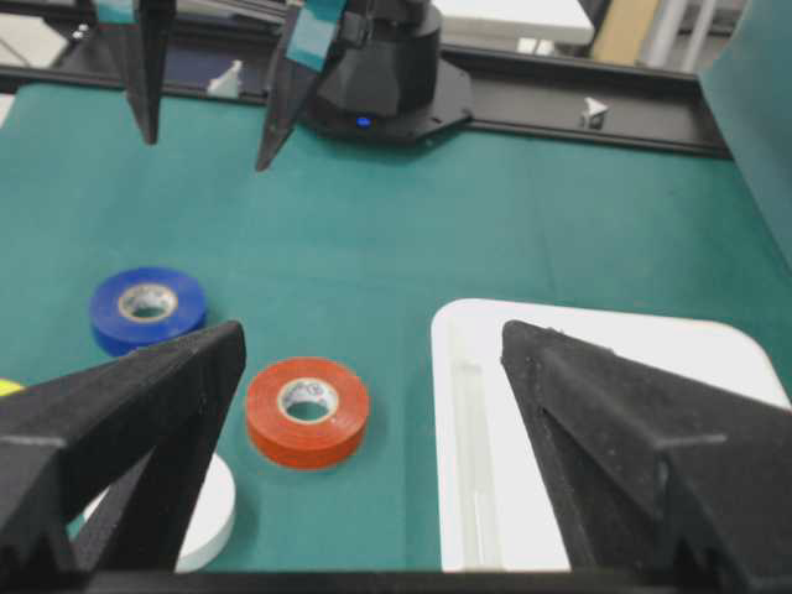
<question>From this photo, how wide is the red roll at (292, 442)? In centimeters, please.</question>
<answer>Just about 7.0 centimeters.</answer>
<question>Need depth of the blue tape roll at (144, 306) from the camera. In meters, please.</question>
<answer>The blue tape roll at (144, 306) sits about 0.524 meters away.</answer>
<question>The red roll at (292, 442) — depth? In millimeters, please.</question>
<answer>Its depth is about 446 millimeters.</answer>
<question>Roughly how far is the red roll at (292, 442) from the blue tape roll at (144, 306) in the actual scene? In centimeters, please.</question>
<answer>Looks like 15.3 centimeters.</answer>
